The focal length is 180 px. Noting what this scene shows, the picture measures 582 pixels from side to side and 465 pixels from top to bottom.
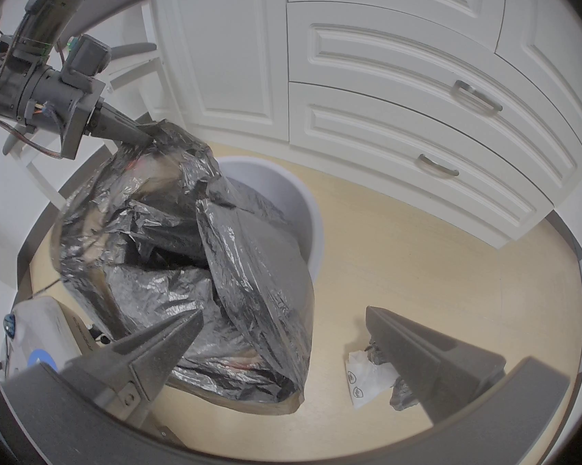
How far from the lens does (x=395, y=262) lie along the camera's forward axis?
397 millimetres

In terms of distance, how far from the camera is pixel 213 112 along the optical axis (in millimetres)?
506

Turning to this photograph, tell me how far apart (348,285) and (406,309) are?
0.483 ft

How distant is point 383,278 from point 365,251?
0.077 metres

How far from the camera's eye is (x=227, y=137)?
0.588 m

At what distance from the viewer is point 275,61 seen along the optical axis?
11.91 inches

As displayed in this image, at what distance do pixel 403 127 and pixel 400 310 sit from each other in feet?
1.309

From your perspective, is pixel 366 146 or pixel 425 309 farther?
pixel 366 146

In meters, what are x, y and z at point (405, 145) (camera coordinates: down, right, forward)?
(-0.198, 0.272, 0.346)

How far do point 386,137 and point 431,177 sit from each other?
6.24 inches

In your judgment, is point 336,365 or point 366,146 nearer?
point 336,365

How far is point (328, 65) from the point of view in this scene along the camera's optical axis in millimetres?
275

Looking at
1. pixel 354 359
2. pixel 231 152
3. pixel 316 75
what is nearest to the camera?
pixel 354 359

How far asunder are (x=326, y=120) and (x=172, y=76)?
584 mm

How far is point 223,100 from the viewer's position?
448 mm

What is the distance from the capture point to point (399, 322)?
2.79 inches

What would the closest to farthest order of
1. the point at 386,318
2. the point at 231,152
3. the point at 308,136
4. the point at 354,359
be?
the point at 386,318, the point at 354,359, the point at 308,136, the point at 231,152

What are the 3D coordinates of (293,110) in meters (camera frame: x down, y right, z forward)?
(-0.314, 0.011, 0.401)

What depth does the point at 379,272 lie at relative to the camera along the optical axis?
1.266 ft

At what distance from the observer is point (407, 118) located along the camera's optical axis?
0.969 ft

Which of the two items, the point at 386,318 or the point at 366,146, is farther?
the point at 366,146

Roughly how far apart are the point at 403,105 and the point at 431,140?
100mm

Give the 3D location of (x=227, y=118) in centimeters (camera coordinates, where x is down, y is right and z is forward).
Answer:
(-38.0, -20.9, 50.3)
